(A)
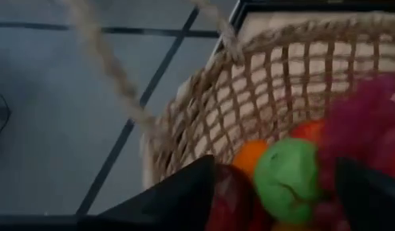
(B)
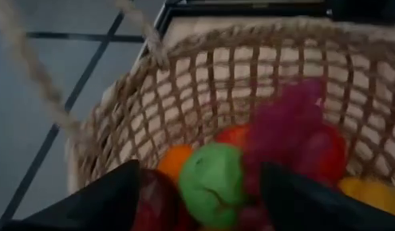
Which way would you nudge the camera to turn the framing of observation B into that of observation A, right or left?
Left
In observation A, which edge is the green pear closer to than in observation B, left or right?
Right
